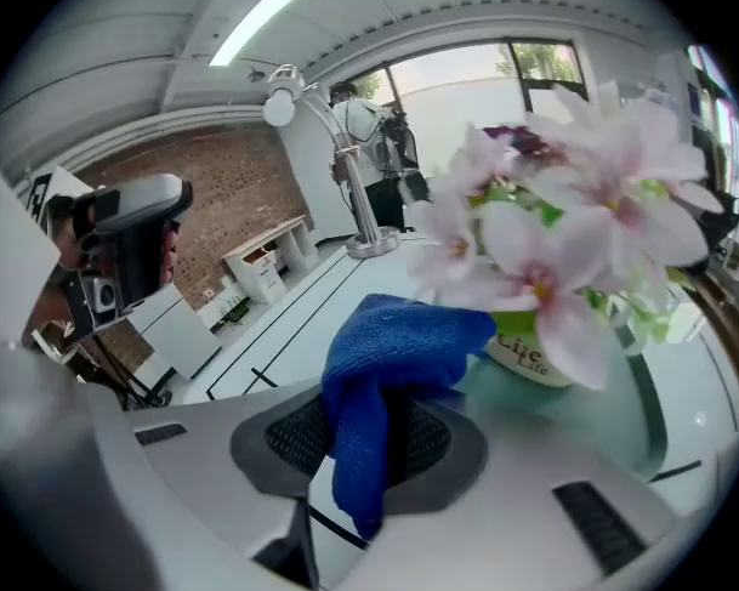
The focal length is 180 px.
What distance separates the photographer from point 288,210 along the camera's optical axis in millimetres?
2947

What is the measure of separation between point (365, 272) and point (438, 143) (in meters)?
2.86

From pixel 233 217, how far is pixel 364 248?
2.74 meters

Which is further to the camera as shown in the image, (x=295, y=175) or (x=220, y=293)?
(x=295, y=175)

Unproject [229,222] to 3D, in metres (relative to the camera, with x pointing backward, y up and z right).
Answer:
(-2.082, 1.013, -1.950)

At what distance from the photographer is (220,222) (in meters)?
1.96

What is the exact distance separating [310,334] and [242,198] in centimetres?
300.6

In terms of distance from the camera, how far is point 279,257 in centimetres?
268.5

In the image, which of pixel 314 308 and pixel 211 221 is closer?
pixel 314 308

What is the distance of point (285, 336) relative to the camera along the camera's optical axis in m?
0.28

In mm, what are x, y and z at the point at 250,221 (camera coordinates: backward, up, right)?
(-2366, 1119, -1801)

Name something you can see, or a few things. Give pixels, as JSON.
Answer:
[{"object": "flower pot", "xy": [528, 348]}]

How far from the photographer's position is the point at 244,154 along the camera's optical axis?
2030mm

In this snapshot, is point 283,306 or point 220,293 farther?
point 220,293

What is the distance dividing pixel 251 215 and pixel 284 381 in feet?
9.98

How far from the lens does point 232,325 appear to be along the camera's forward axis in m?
2.06

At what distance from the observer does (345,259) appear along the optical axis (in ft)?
1.53

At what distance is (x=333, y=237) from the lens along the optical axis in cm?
356.1
